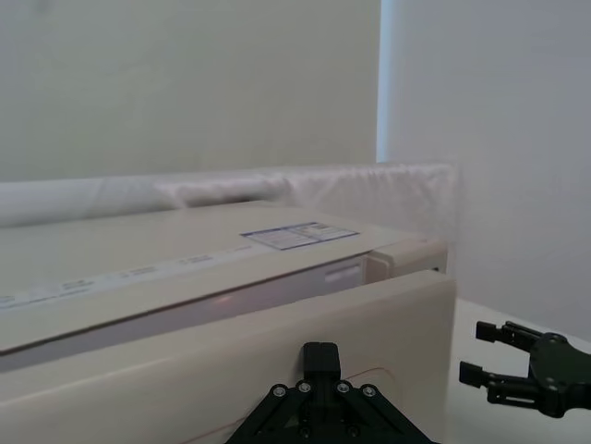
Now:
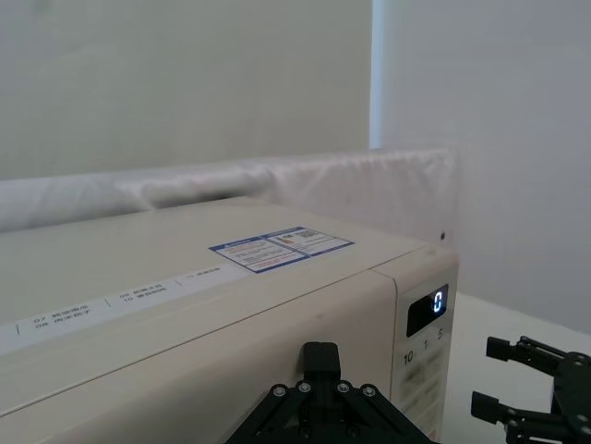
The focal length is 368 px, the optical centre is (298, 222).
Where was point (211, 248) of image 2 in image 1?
[241, 234]
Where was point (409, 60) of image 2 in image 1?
[414, 82]
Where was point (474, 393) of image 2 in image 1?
[461, 363]
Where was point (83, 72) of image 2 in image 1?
[127, 90]
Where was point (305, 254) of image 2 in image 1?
[319, 240]
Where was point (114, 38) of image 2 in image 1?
[153, 61]
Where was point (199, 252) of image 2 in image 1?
[231, 237]
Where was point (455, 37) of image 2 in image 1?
[457, 61]
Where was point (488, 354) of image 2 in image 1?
[477, 336]
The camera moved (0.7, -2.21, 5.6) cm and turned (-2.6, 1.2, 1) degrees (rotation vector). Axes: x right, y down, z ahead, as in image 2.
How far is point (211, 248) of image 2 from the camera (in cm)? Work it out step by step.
In image 1: (241, 234)
Lens distortion: small
Without the rotation = (241, 234) rotated by (2.6, -1.2, -1) degrees = (233, 218)
Disparity in y = 218 - 248 = -30 px
Pixels from centre = 218 - 222 = -4 px
Depth = (focal length * move down - pixels from centre * move ahead) / disparity = (368 * (-2.21) - (-4) * 5.6) / (-30) = (-813.28 - (-22.4)) / (-30) = -790.88 / (-30) = 26.4 cm
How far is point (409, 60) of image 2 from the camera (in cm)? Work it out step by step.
In image 1: (414, 82)
Lens distortion: small
Without the rotation = (414, 82) rotated by (2.6, -1.2, -1) degrees = (405, 62)
Disparity in x = 405 - 409 = -4 px, too small to triangulate
Depth by eye: about 86.1 cm
